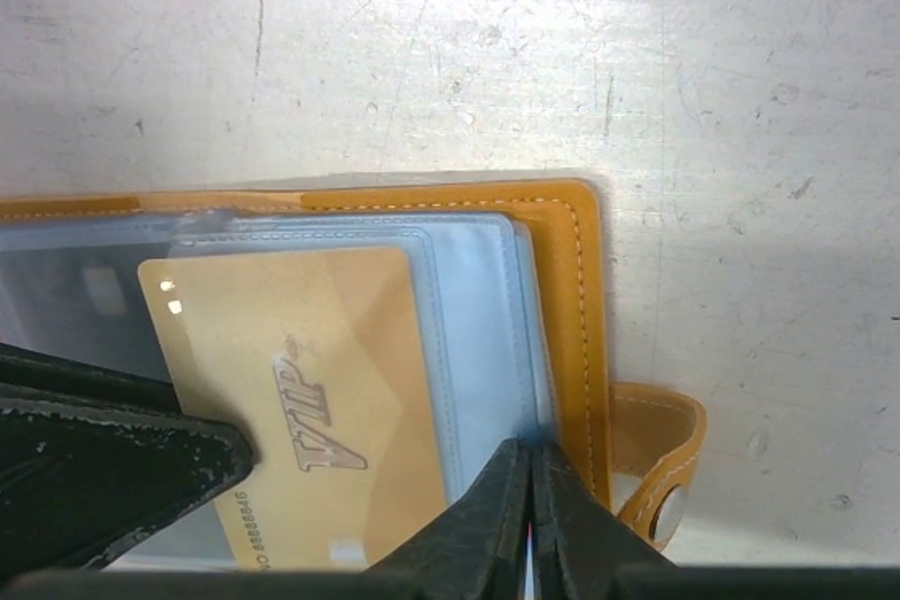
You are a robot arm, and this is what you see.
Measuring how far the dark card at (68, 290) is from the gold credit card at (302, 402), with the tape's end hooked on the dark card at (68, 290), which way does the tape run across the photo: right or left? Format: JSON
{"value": "right"}
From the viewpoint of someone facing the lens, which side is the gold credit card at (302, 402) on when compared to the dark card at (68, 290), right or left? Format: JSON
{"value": "left"}
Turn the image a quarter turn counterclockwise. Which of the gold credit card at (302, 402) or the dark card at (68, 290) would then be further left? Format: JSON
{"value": "the dark card"}
